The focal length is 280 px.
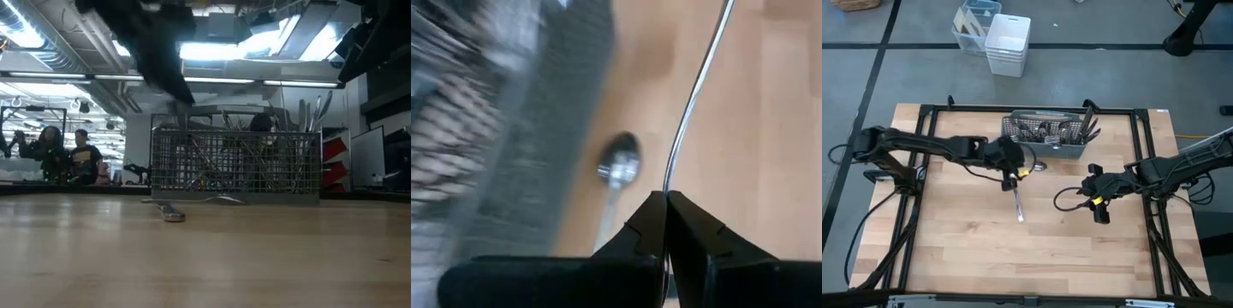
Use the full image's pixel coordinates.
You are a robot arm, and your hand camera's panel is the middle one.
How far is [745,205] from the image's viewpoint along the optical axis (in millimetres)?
231

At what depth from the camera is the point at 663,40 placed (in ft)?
1.025

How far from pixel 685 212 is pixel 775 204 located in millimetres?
185

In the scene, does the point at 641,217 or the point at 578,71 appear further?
the point at 578,71

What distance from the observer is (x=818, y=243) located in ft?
0.688

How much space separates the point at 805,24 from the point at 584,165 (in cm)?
27.9

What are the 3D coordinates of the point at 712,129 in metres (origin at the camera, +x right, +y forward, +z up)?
(0.092, 0.262, 0.023)

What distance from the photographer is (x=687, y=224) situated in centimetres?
7.4

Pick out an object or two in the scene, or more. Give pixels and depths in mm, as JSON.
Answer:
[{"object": "spoon", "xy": [620, 164], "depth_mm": 256}]

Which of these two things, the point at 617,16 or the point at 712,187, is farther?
the point at 617,16

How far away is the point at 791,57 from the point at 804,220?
0.545 ft

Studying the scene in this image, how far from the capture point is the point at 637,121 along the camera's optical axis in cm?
28.1

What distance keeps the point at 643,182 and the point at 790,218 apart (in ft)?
0.415

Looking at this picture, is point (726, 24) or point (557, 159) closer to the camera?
point (557, 159)

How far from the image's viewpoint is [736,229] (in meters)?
0.225

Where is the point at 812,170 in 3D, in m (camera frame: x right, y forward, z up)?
(0.170, 0.231, -0.015)

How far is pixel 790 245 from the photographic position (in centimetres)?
21.3

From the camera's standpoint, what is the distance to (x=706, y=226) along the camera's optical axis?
0.240ft
